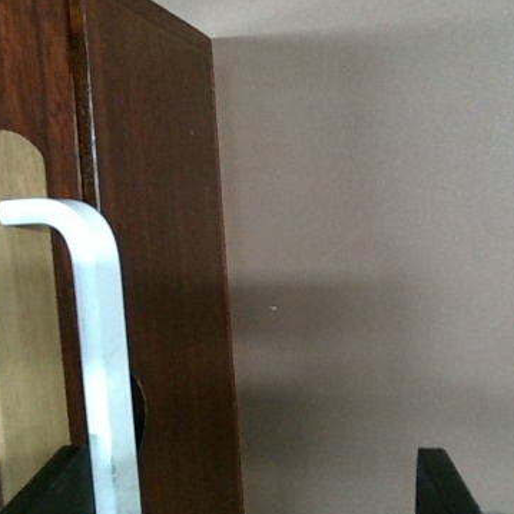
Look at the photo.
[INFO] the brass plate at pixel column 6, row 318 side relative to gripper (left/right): Left.
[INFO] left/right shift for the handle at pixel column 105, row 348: Left 4.0 centimetres.
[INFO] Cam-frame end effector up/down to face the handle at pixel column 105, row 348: Up.
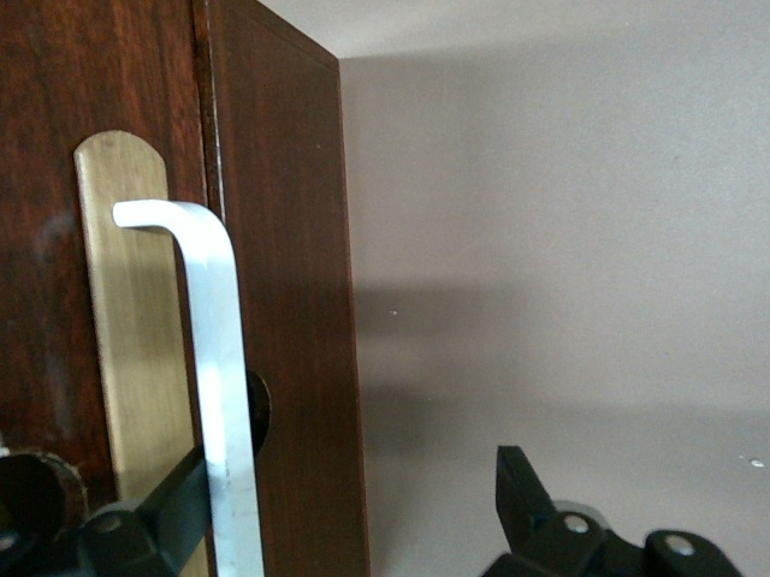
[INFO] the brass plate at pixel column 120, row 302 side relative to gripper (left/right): Left.
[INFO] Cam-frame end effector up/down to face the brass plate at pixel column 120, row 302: Up.
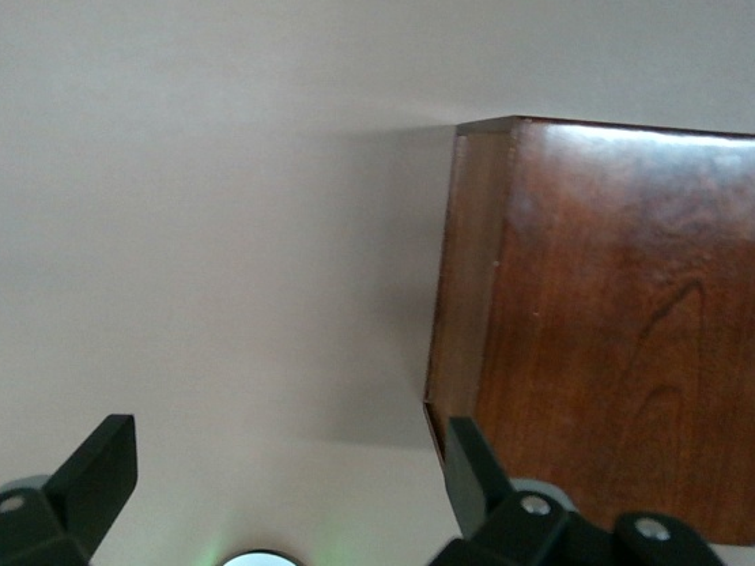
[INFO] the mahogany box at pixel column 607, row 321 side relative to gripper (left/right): Right.
